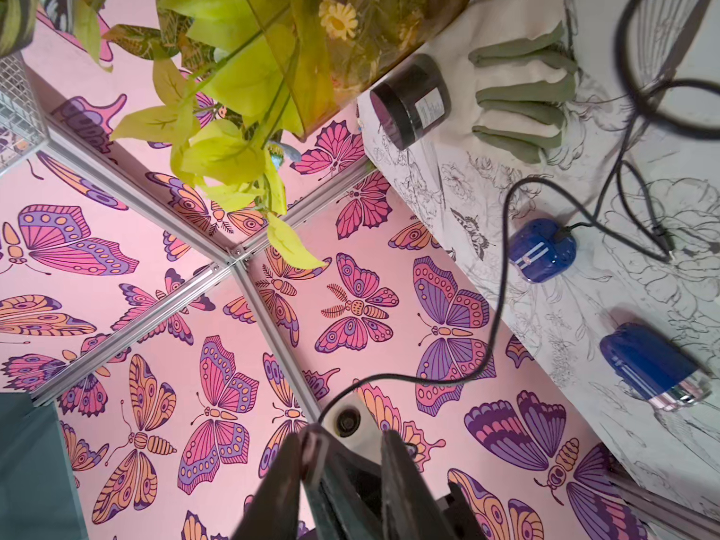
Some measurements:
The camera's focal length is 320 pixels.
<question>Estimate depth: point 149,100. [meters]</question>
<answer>0.410 meters</answer>
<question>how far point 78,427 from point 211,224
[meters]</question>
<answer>0.563 meters</answer>
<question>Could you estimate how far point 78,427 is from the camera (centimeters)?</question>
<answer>70.8 centimeters</answer>
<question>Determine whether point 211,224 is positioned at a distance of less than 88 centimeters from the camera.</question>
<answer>yes</answer>
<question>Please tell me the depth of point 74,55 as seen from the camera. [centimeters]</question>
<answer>33.2 centimeters</answer>
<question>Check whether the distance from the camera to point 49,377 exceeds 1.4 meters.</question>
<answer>no</answer>
